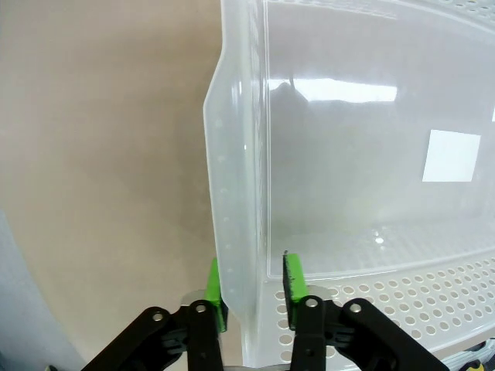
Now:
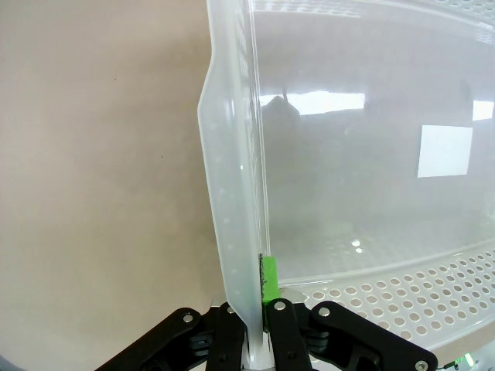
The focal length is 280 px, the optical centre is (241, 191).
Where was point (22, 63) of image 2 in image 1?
[407, 13]
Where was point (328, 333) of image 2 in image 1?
on the gripper
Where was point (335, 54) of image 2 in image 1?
out of view
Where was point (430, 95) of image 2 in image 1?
out of view
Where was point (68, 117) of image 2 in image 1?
[441, 80]
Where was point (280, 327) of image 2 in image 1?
on the gripper
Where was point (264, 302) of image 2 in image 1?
on the gripper
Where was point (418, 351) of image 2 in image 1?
on the gripper
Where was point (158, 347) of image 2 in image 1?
on the gripper
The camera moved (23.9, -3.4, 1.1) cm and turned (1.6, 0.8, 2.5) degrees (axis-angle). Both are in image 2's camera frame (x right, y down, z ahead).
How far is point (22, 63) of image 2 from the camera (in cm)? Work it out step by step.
Match in image 1: (407, 13)
Lens distortion: too large to triangulate
Depth by eye ≈ 12.5 cm
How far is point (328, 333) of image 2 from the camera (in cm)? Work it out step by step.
Match in image 1: it moves with the camera, so can't triangulate
Depth by eye ≈ 8.7 cm
